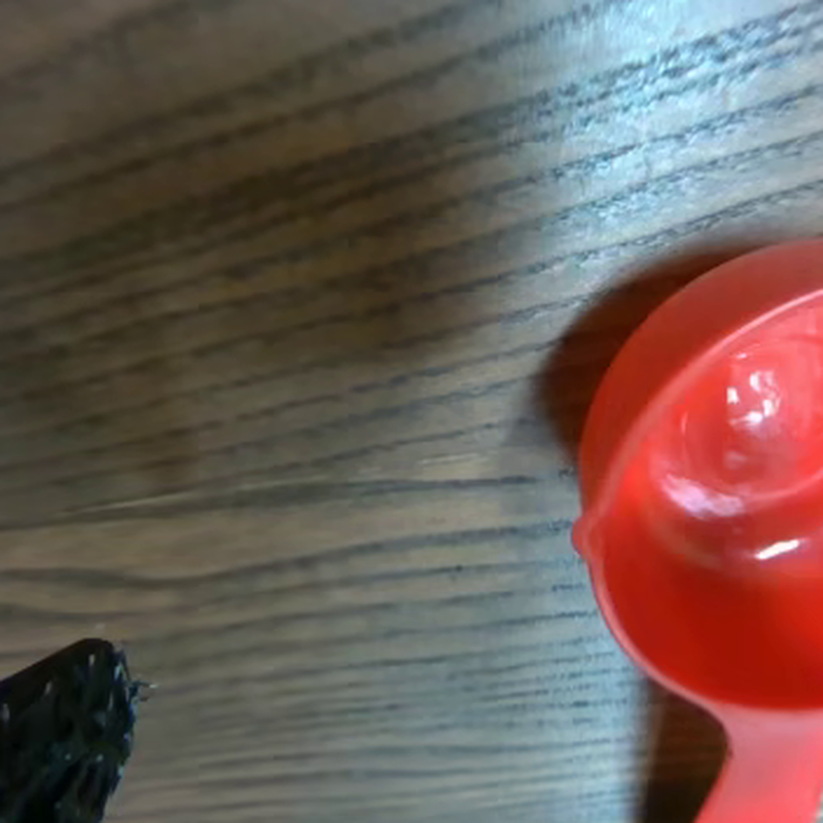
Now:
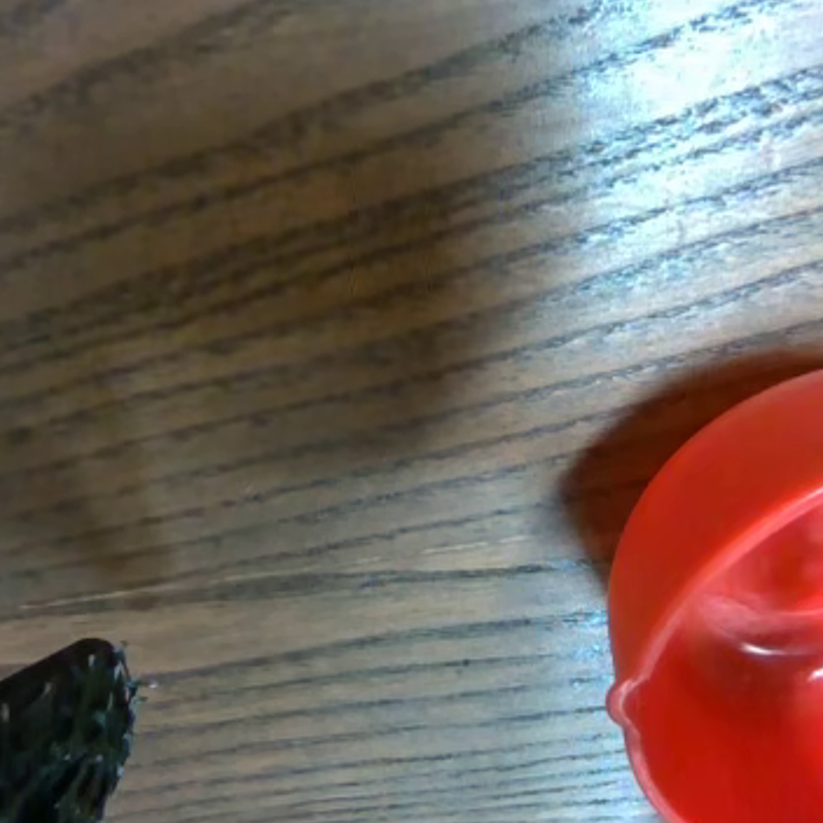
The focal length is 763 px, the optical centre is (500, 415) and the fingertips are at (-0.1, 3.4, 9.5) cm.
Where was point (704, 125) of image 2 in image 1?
[667, 70]
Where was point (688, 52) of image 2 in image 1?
[651, 4]
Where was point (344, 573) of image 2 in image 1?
[348, 483]
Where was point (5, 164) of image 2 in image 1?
[49, 104]
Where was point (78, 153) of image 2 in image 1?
[114, 94]
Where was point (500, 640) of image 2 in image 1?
[489, 546]
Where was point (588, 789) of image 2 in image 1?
[570, 691]
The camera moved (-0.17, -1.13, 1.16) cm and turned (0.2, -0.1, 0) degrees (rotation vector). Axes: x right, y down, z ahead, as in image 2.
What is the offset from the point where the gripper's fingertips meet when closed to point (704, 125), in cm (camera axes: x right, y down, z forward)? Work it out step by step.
In image 1: (667, 70)
Lens distortion: small
Corrected for the turn = (667, 70) rotated by (-0.2, 0.1, 0) degrees = (668, 73)
Parallax in y = 73 - 125 = -52 px
Pixels from centre = 73 - 415 = -342 px
Depth = (focal length × move down - pixels from centre × move ahead) / parallax = (763 × (-1.13) - (-342) × 1.16) / (-52) = (-862.19 - (-396.72)) / (-52) = -465.47 / (-52) = 9.0 cm
Right of the camera = (x - centre x) × depth / focal length = (704 - 500) × 9.0 / 763 = 2.4 cm
Down from the camera = (y - centre y) × depth / focal length = (125 - 415) × 9.0 / 763 = -3.4 cm
From the fingertips = (right, down, depth) - fingertips = (2.4, -3.4, 9.0) - (-0.1, 3.4, 9.5) = (2.5, -6.8, -0.5) cm
Would the fingertips close on that exact spot? no
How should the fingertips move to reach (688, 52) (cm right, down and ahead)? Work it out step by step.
In image 1: (651, 4)
Lens distortion: small
Corrected for the turn = (651, 4) rotated by (-0.2, 0.1, 0) degrees = (652, 7)
Parallax in y = 7 - 52 = -45 px
Pixels from centre = 7 - 415 = -408 px
Depth = (focal length × move down - pixels from centre × move ahead) / parallax = (763 × (-1.13) - (-408) × 1.16) / (-45) = (-862.19 - (-473.28)) / (-45) = -388.91 / (-45) = 8.6 cm
Right of the camera = (x - centre x) × depth / focal length = (688 - 500) × 8.6 / 763 = 2.1 cm
Down from the camera = (y - centre y) × depth / focal length = (52 - 415) × 8.6 / 763 = -4.1 cm
From the fingertips = (right, down, depth) - fingertips = (2.1, -4.1, 8.6) - (-0.1, 3.4, 9.5) = (2.2, -7.5, -0.9) cm
Would the fingertips close on that exact spot? no
